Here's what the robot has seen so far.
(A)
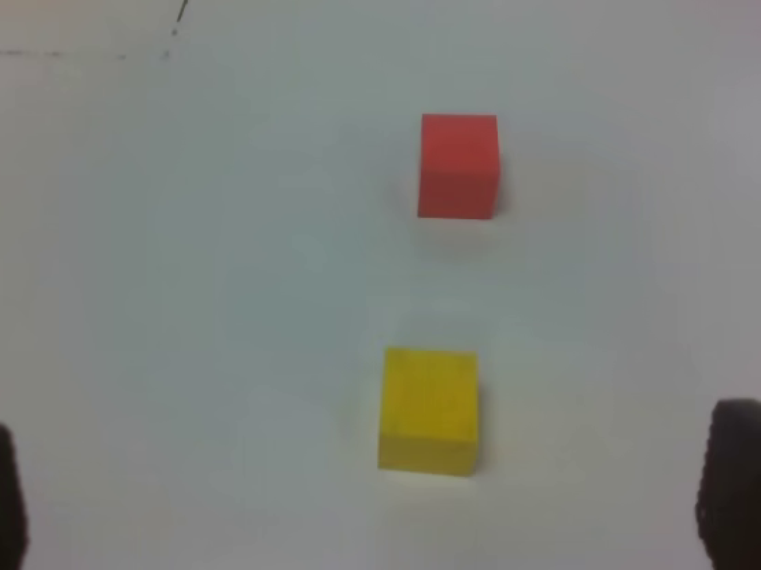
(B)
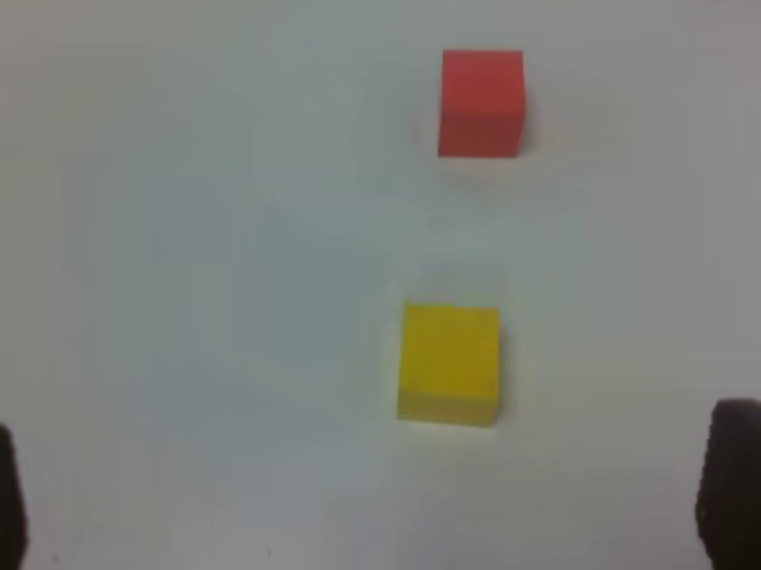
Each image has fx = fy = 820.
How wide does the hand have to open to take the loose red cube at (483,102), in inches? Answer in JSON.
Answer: {"result_in": 1.6}
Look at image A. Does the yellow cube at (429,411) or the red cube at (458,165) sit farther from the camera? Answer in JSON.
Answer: {"result": "red cube"}
